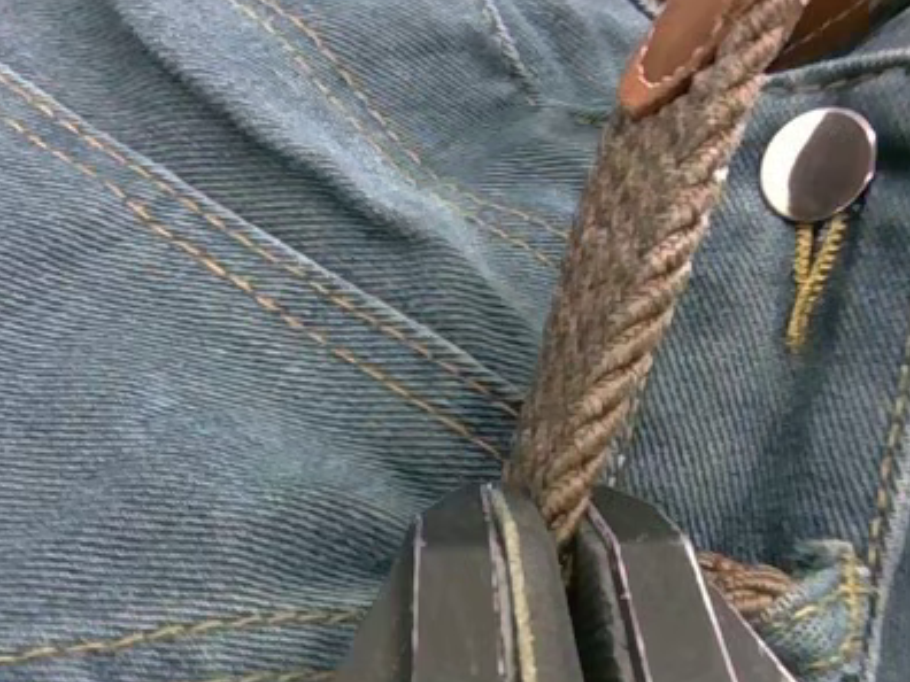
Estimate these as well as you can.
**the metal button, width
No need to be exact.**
16 millimetres

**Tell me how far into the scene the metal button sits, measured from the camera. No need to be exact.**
118 millimetres

